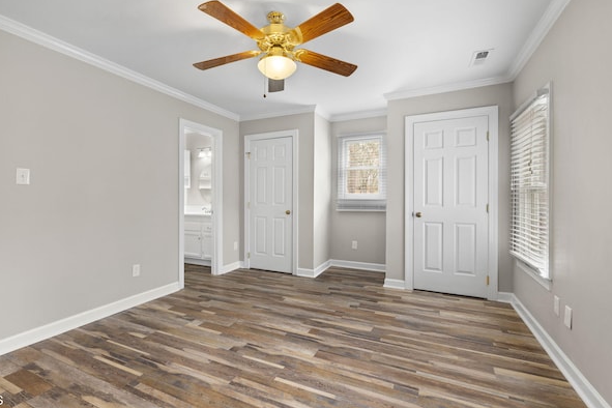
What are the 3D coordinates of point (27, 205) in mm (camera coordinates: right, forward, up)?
(-2209, 2315, -12)

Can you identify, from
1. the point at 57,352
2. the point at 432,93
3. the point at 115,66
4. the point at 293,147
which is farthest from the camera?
the point at 293,147

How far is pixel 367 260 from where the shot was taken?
190 inches

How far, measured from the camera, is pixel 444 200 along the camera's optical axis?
3.59 m

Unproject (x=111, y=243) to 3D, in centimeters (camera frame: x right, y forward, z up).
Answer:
(-196, 296, -40)

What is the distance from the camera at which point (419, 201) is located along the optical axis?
3.71 m

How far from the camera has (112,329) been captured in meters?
2.62

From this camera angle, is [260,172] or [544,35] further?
[260,172]

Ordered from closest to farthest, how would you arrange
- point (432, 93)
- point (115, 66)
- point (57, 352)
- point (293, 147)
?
1. point (57, 352)
2. point (115, 66)
3. point (432, 93)
4. point (293, 147)

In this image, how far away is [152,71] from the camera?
309 centimetres

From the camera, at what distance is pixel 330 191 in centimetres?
503

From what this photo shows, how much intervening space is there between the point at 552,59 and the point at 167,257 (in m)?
4.16

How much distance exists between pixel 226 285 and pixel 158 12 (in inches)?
121

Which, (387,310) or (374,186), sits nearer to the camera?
(387,310)

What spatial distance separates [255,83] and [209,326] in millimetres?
2628

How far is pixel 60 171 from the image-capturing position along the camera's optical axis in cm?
253

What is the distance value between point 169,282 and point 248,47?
9.25 ft

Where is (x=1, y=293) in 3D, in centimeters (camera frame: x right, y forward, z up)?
(-227, 218, -67)

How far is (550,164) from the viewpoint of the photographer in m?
2.22

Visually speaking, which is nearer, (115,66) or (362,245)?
(115,66)

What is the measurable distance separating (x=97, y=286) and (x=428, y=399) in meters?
2.95

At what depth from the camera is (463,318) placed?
293 cm

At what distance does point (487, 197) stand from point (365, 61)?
2.04m
